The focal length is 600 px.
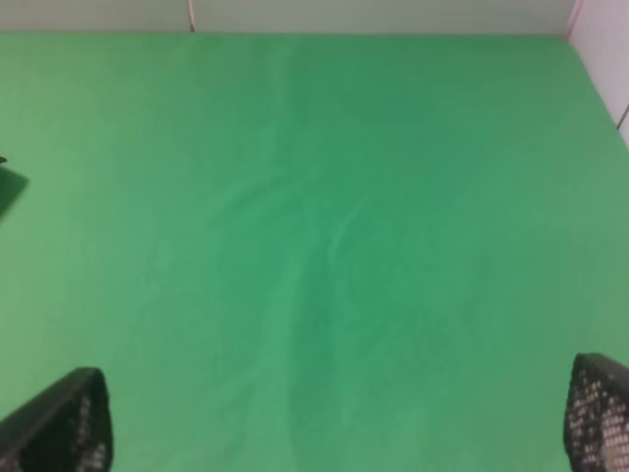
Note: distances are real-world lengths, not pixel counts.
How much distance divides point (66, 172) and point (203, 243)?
142 millimetres

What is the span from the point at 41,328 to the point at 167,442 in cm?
12.4

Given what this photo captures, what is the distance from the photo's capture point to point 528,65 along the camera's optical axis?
635mm

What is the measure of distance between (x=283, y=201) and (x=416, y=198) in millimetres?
113

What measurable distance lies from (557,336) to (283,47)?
0.403m

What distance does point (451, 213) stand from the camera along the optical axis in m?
0.500

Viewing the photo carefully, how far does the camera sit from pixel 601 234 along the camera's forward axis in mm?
490

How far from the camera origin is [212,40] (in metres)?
0.643

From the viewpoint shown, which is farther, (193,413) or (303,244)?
(303,244)

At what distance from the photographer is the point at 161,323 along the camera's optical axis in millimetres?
421

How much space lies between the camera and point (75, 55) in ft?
2.015

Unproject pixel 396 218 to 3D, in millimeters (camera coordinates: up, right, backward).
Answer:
(16, 67, -494)

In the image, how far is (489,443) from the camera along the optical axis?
0.378 meters

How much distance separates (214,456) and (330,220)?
0.206 meters

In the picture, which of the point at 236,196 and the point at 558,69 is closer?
the point at 236,196

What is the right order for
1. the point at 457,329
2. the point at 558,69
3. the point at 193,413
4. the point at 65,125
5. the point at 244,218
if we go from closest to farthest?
the point at 193,413 → the point at 457,329 → the point at 244,218 → the point at 65,125 → the point at 558,69

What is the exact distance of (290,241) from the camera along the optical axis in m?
0.474

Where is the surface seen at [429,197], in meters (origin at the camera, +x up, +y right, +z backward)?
(0.035, 0.098, -0.512)

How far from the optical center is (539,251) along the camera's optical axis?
478 mm

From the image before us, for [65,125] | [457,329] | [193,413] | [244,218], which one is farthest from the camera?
[65,125]

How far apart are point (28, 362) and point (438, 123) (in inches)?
15.80

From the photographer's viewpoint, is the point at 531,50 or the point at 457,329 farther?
the point at 531,50

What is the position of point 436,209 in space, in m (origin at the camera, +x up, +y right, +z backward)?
(0.023, 0.101, -0.502)
